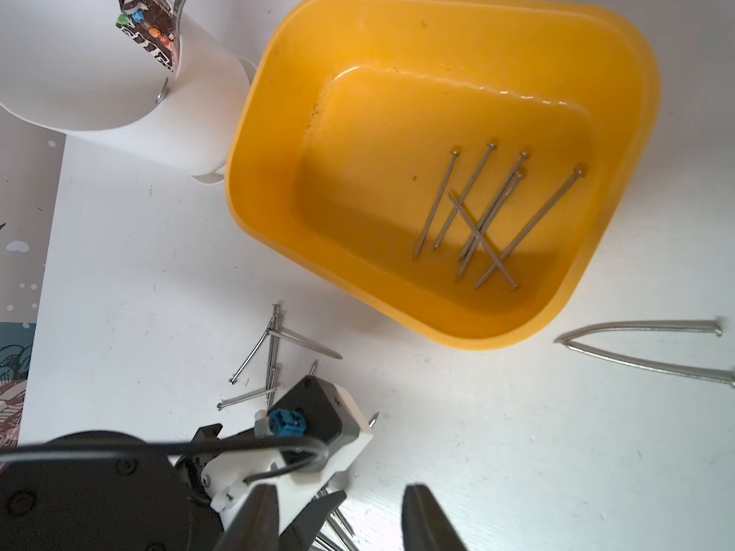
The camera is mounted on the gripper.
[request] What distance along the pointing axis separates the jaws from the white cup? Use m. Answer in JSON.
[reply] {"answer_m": 0.269}
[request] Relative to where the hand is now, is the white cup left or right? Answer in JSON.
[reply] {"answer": "left"}
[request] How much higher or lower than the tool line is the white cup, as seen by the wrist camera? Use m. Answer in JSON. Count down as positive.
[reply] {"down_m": -0.096}
